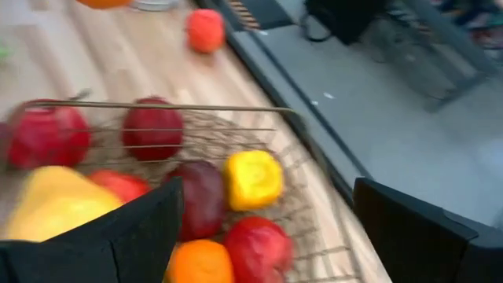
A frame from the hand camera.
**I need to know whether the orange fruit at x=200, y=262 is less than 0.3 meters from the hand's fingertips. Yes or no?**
yes

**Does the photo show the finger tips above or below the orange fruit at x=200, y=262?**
above

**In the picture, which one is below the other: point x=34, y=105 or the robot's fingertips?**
the robot's fingertips

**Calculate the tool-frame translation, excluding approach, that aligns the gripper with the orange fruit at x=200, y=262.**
0.058 meters left, 0.136 meters down

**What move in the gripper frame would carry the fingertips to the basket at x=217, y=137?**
0.063 meters left, 0.079 meters down, 0.289 meters forward

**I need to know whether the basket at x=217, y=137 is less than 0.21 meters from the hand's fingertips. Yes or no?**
no

